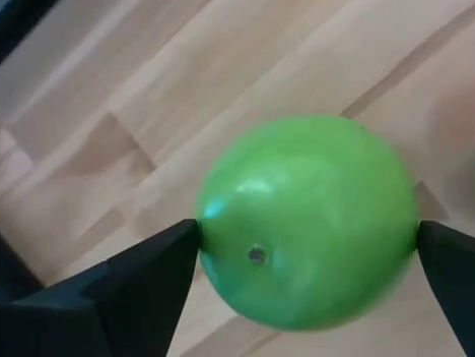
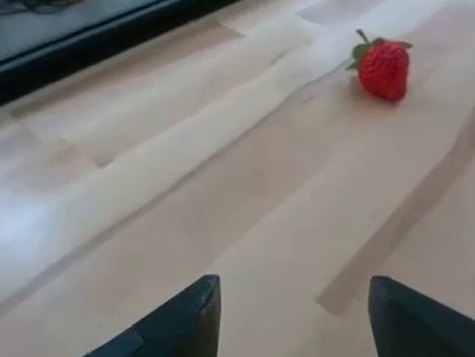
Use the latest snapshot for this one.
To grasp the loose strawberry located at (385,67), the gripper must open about 3.3 cm.
